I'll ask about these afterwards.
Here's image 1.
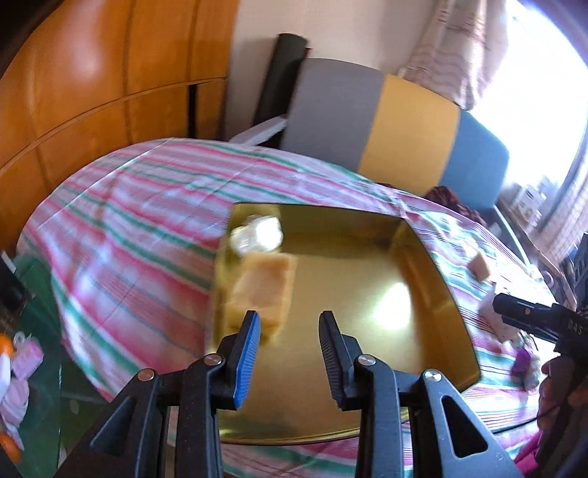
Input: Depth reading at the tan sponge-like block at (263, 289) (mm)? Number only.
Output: 211
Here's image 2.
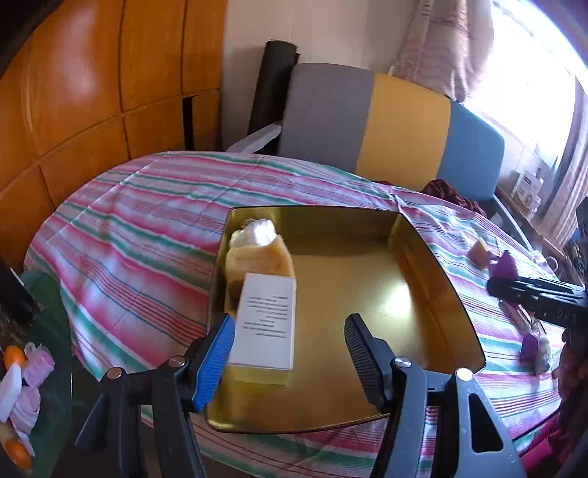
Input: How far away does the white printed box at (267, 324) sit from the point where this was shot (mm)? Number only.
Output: 183
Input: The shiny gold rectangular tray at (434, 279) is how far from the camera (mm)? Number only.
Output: 258
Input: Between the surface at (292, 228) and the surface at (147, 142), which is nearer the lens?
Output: surface at (292, 228)
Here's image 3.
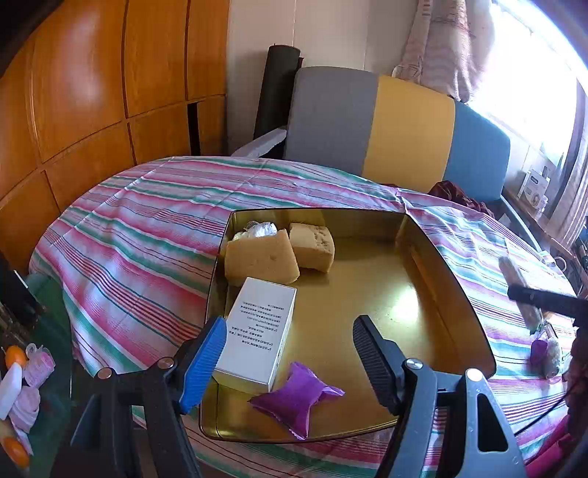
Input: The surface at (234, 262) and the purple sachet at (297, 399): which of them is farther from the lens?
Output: surface at (234, 262)
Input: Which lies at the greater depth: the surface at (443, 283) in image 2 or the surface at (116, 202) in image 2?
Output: surface at (116, 202) in image 2
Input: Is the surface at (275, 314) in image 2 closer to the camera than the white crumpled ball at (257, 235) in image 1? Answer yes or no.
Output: Yes
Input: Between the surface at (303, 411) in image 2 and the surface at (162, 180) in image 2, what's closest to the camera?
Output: surface at (303, 411) in image 2
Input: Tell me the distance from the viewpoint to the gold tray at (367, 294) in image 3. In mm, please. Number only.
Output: 270
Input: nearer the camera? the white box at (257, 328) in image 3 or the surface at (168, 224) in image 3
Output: white box at (257, 328) in image 3
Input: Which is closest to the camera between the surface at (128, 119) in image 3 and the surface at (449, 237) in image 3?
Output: surface at (449, 237) in image 3
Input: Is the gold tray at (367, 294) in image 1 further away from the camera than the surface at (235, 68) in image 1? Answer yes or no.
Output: No
